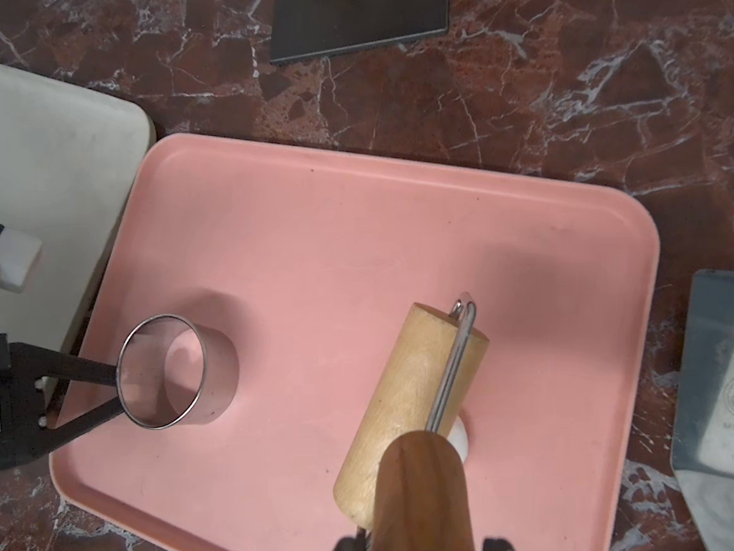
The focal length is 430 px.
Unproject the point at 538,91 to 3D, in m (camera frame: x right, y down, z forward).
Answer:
(0.116, -0.114, 0.283)

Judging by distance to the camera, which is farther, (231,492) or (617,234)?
(231,492)

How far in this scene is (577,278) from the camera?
0.243m

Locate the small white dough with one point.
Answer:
(460, 439)

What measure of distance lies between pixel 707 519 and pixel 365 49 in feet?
1.170

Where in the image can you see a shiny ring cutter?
(165,373)

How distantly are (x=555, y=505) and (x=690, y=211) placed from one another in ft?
0.581

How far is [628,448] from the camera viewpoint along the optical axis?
0.704ft

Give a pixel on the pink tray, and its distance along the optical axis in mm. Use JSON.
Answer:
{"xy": [353, 219], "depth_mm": 307}

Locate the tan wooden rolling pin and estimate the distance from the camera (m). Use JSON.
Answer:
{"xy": [411, 403], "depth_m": 0.177}

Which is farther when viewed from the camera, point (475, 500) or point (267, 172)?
point (267, 172)

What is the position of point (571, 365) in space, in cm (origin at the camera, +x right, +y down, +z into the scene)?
(12.0, 4.9, 23.2)

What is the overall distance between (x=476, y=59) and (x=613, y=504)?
0.911ft

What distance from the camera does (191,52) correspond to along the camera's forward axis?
403mm

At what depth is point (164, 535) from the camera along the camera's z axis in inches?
11.67

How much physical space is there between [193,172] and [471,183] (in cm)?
22.4

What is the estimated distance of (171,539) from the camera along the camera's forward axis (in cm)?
29.3

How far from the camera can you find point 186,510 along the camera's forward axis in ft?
0.988

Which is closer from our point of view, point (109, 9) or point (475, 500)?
point (475, 500)

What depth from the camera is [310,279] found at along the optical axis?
30.8 centimetres

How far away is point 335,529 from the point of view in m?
0.261
